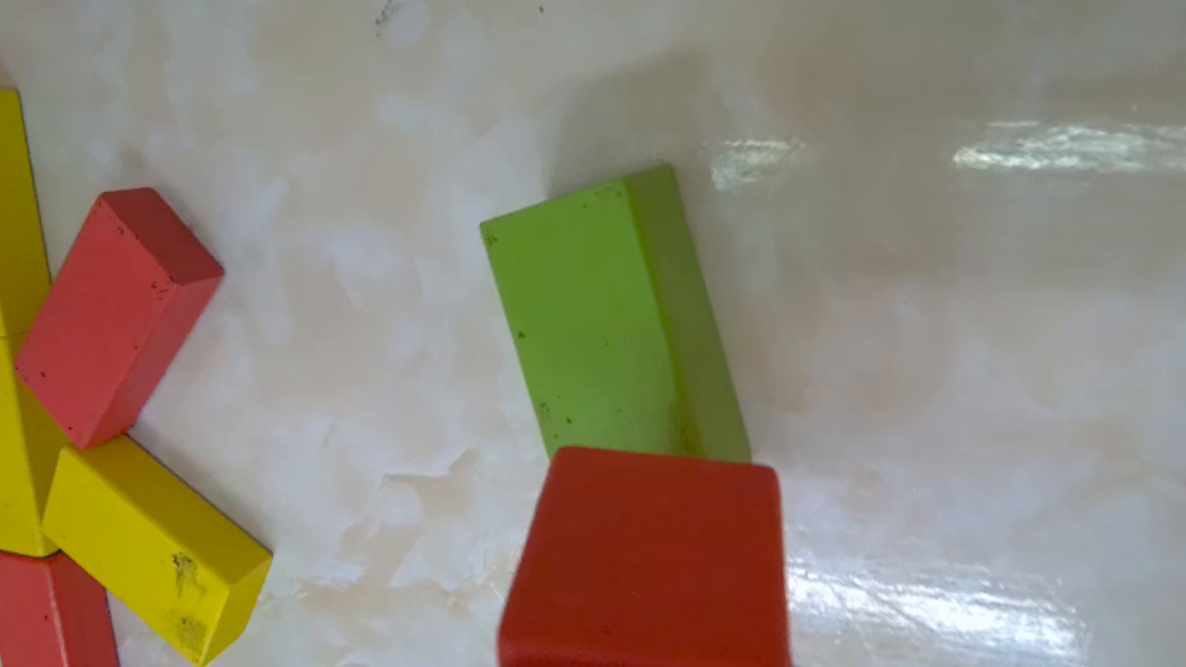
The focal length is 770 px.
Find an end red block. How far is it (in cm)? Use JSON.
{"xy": [58, 665], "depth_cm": 22.8}
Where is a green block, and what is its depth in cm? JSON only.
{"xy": [593, 260], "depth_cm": 13.4}
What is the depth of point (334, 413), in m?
0.196
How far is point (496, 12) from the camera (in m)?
0.164
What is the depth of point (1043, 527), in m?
0.148
